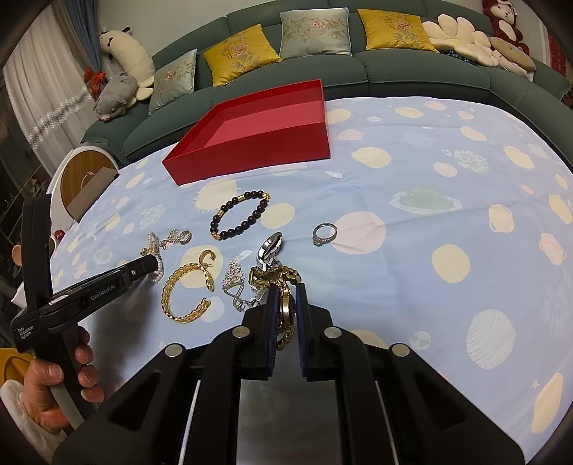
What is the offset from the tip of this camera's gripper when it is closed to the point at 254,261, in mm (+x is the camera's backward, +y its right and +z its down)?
(-58, -29, -11)

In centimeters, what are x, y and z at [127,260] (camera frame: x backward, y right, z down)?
(-24.2, -21.7, 3.8)

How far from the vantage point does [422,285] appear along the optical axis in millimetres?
134

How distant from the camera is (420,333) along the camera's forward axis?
113 mm

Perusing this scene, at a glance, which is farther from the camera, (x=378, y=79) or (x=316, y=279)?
(x=378, y=79)

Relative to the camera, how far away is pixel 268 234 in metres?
0.203

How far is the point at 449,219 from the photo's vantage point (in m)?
0.158

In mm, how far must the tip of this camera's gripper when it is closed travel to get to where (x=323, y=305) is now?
34

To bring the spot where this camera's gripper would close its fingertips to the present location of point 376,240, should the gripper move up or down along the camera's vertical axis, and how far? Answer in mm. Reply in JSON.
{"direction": "up", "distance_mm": 30}

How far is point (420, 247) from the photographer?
15.2cm

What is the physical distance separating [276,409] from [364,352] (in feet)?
0.291

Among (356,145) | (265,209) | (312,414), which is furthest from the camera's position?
(356,145)

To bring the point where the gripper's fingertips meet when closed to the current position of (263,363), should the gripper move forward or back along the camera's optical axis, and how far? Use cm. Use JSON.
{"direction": "back", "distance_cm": 6.3}

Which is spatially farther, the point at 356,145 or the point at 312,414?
the point at 356,145

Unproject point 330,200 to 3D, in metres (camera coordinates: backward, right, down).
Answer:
(-0.209, 0.042, -0.031)

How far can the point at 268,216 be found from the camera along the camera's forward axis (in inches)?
8.57

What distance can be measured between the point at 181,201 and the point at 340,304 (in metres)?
0.251

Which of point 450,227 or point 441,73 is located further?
point 441,73

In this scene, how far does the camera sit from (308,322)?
87 mm

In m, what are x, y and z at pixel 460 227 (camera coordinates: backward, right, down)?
(-0.149, 0.153, -0.004)

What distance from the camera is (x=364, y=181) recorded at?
214 mm

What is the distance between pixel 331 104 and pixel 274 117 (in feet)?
0.374

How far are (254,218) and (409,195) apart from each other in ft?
0.506

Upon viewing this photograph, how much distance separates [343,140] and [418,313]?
234 millimetres

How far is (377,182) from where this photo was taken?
0.208 metres

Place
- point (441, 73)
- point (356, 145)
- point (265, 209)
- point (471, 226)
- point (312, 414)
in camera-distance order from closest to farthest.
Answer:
point (312, 414)
point (471, 226)
point (265, 209)
point (356, 145)
point (441, 73)

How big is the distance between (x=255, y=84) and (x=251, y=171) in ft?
2.608
